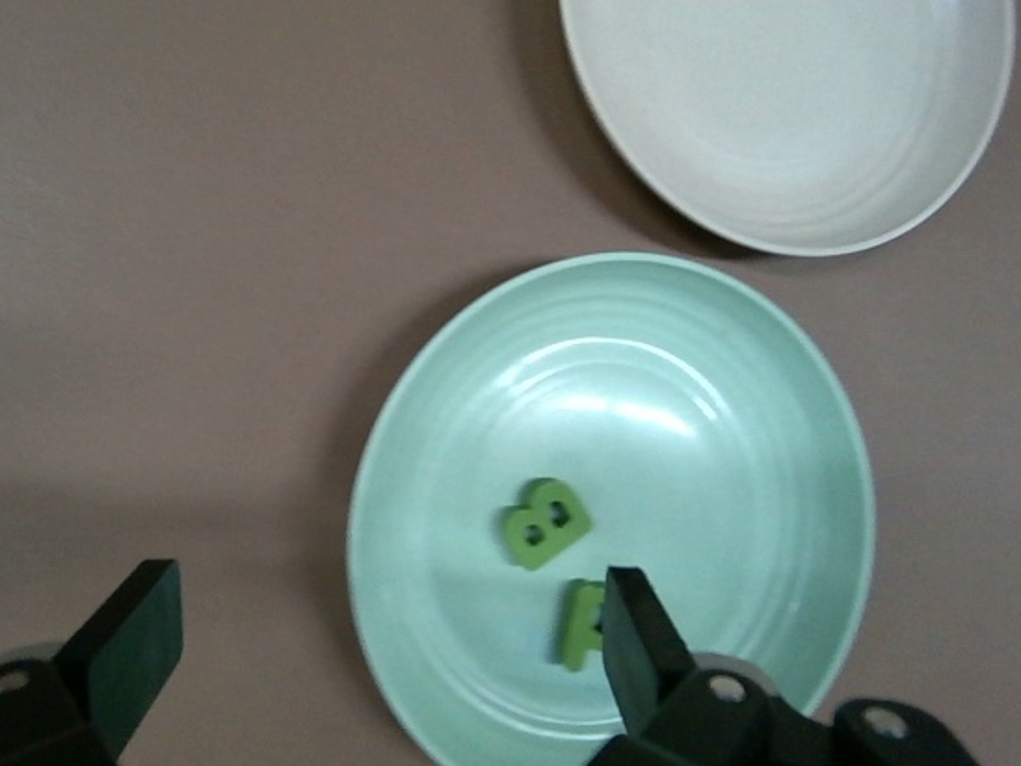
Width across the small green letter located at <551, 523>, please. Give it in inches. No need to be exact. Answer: 1 in
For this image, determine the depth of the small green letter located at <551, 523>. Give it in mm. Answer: 261 mm
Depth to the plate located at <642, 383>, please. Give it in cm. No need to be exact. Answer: 28 cm
